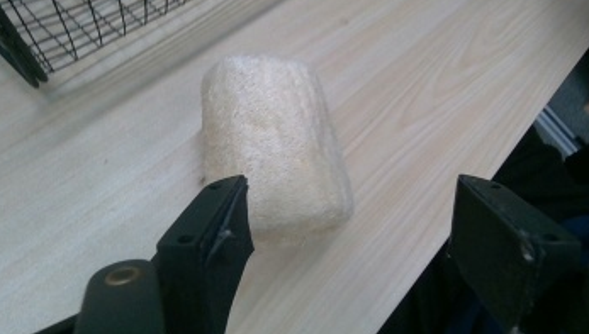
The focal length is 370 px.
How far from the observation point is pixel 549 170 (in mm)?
337

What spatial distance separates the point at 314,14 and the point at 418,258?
0.566 feet

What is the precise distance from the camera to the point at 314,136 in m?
0.153

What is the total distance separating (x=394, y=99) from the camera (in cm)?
24.8

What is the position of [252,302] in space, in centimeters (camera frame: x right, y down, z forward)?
(-2.1, 6.8, 18.5)

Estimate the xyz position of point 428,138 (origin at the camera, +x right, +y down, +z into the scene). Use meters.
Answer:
(0.092, -0.020, 0.247)

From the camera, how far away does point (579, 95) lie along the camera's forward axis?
4.137 feet

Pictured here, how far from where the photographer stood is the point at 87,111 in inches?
7.46

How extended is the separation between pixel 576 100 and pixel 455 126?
134.7 cm

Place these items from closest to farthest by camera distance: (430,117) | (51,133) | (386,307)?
1. (51,133)
2. (386,307)
3. (430,117)

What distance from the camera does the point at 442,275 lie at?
0.292m

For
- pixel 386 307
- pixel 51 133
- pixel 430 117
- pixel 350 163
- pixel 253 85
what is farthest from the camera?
pixel 430 117

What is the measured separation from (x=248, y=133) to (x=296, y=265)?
3.28 inches

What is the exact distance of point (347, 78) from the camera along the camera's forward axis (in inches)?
9.53

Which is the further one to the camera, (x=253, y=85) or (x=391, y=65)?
(x=391, y=65)

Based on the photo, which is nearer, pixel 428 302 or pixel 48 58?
pixel 48 58

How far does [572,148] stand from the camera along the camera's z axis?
1179 millimetres

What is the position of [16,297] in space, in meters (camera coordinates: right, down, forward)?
(-0.117, 0.055, 0.159)

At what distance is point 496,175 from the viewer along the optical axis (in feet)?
1.046

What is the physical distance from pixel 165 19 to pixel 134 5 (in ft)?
0.056

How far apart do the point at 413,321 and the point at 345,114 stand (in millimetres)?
174

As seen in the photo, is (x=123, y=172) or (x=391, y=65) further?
(x=391, y=65)

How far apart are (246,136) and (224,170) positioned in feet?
0.053
